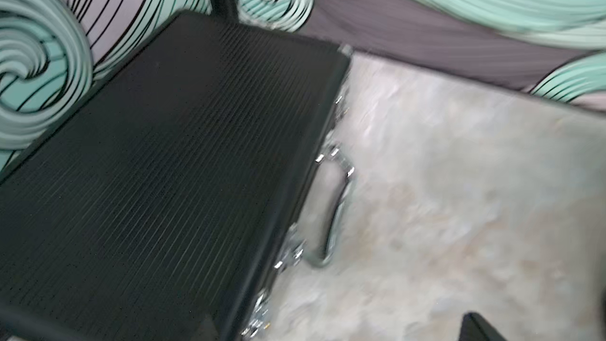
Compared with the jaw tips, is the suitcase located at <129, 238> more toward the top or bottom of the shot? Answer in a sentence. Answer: The suitcase located at <129, 238> is closer to the top edge than the jaw tips.
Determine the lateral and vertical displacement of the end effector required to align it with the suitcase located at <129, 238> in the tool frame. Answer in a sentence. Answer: Go 13.1 cm to the left and 5.6 cm down.
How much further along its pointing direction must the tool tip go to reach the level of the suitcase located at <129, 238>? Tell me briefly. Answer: Around 9.1 cm to go.
